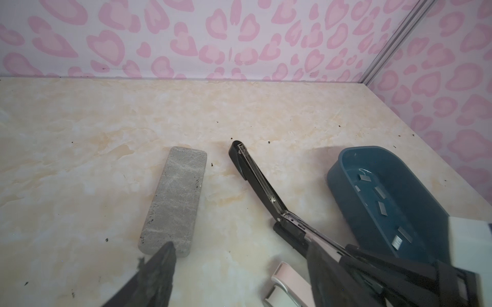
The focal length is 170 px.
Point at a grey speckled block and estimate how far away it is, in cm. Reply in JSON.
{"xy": [174, 199], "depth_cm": 25.6}
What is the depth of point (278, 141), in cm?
41.9
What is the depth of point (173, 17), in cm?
40.5
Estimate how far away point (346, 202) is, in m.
0.32
